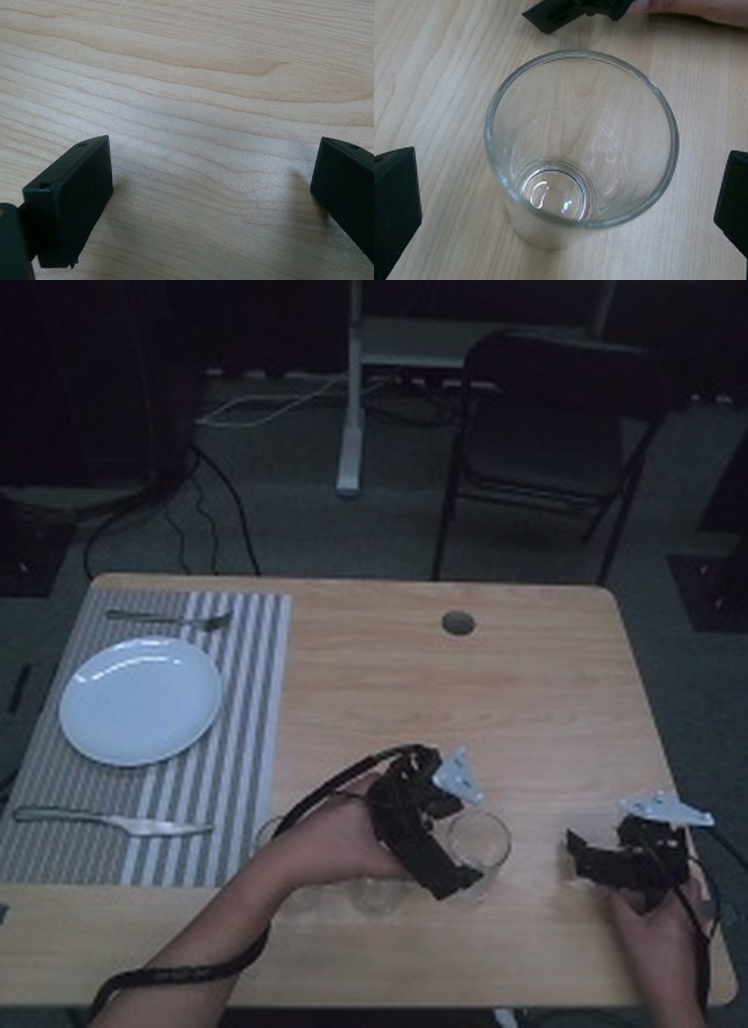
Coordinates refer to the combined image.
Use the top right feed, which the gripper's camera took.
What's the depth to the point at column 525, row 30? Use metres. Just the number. 0.255
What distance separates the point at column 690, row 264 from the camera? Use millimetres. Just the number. 201
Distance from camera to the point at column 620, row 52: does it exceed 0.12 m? Yep
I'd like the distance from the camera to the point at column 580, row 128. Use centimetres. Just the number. 16.4
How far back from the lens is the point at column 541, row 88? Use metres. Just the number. 0.129
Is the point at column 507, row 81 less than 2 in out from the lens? Nope
